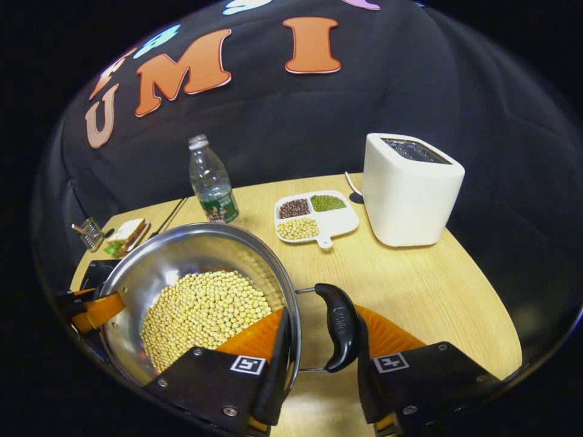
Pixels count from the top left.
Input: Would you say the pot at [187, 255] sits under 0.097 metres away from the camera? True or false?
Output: False
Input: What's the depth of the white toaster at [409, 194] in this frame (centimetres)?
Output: About 21.0 centimetres
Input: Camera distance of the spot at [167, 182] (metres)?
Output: About 0.592 metres
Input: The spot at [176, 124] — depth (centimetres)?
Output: About 46.8 centimetres
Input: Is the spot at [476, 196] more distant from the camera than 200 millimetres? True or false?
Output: True
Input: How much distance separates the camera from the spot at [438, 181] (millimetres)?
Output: About 185 millimetres
